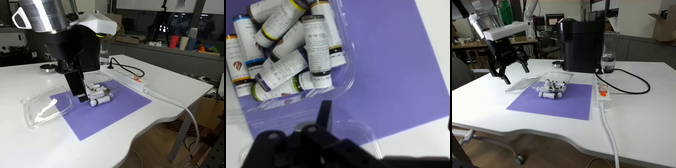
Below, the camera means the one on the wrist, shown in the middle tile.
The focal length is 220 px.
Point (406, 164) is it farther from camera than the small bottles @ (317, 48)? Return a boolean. False
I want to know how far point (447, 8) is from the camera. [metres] About 0.247 metres.
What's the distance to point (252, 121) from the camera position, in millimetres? I'd estimate 312 millimetres.
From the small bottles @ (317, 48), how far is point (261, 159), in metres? Around 0.161 metres, point to point.
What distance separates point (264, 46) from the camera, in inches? About 11.0 inches from the camera.
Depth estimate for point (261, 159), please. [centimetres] About 9.4 centimetres.
